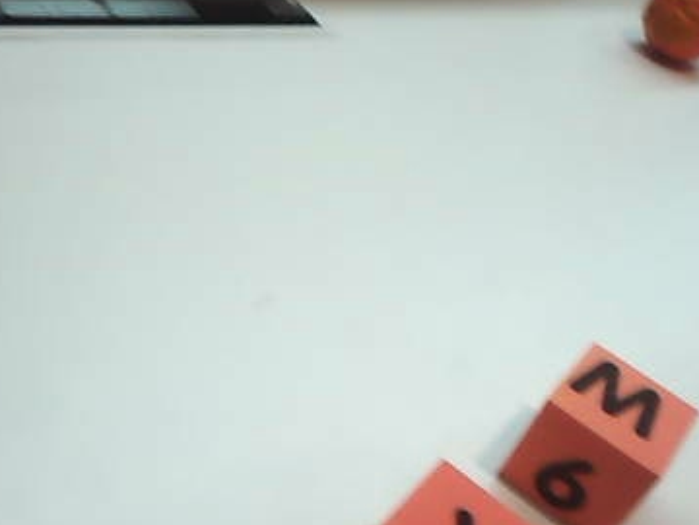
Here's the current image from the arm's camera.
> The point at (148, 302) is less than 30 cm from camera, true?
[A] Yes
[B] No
[B]
